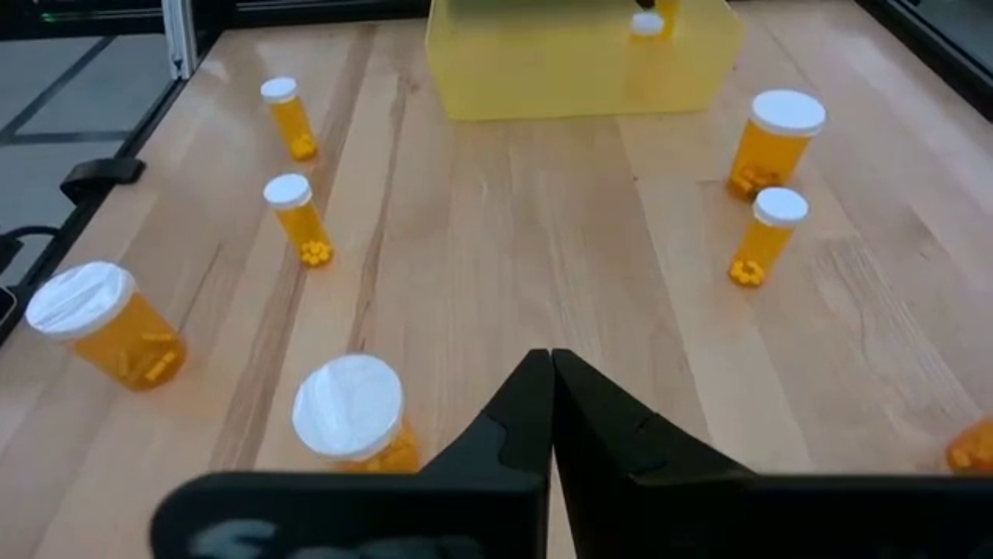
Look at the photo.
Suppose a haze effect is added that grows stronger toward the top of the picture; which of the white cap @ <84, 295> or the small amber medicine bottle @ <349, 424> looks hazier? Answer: the white cap
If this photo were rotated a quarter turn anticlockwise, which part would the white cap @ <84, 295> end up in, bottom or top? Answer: bottom
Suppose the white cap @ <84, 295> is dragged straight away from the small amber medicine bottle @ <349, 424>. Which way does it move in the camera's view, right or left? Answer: left
